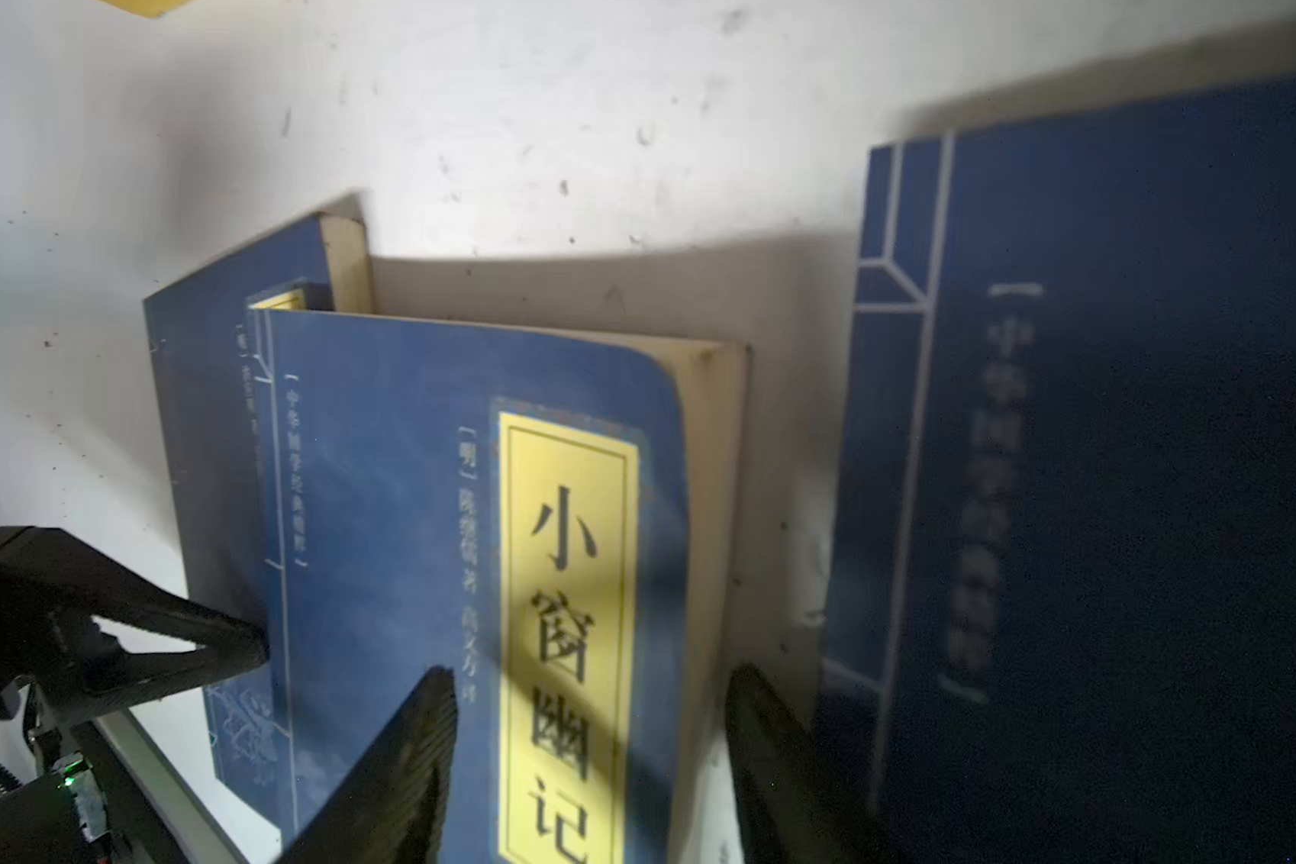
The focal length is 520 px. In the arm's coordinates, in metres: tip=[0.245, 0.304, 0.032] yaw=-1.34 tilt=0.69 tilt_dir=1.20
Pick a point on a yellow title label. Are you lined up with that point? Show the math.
Yellow title label: pixel (570, 622)
Going straight down, the gripper lands at: (588, 691)
Error right in the image ≈ -0.002 m
Error up in the image ≈ 0.014 m
Image right, in the arm's axes = (cos(yaw), sin(yaw)) = (cos(-1.34), sin(-1.34)) = (0.229, -0.973)
Image up, in the arm's axes = (-sin(yaw), cos(yaw)) = (0.973, 0.229)
Move = error right · image right + error up · image up = -0.002 · (0.229, -0.973) + 0.014 · (0.973, 0.229) = (0.013, 0.005) m
Goal = tip + move = (0.245, 0.304) + (0.013, 0.005) = (0.258, 0.309) m
Length of the move = √(0.013² + 0.005²) = 0.014 m
Lined up (within 0.02 m)? 0.014 < 0.02, so yes
